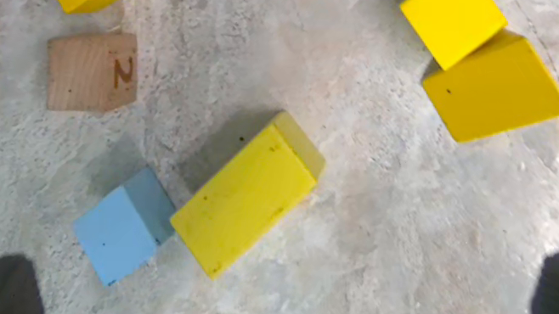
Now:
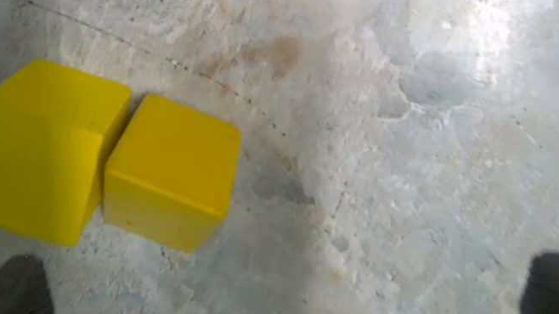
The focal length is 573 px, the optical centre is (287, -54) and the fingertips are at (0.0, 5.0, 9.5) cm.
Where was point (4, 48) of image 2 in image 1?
out of view
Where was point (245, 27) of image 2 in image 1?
out of view
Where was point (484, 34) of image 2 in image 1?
out of view
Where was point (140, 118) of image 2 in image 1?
[511, 35]
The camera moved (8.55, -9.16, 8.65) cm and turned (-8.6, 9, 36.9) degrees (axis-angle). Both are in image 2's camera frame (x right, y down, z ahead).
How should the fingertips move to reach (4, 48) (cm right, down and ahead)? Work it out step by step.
Match in image 1: out of view, so can't triangulate
Depth by eye ≈ 16.6 cm
Right of the camera ≈ -8.2 cm
Down from the camera ≈ 2.8 cm
Offset = (right, down, depth) - fingertips = (-8.2, 2.8, 16.6) - (0.0, 5.0, 9.5) = (-8.2, -2.2, 7.1) cm
Would closing now pinch that exact spot? no
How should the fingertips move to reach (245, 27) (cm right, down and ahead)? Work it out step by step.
Match in image 1: out of view, so can't triangulate
Depth by eye ≈ 16.4 cm
Right of the camera = (x - centre x) · depth / focal length = (245 - 287) · 16.4 / 573 = -1.2 cm
Down from the camera = (y - centre y) · depth / focal length = (27 - (-54)) · 16.4 / 573 = 2.3 cm
Offset = (right, down, depth) - fingertips = (-1.2, 2.3, 16.4) - (0.0, 5.0, 9.5) = (-1.2, -2.7, 6.9) cm
Would closing now pinch that exact spot? no
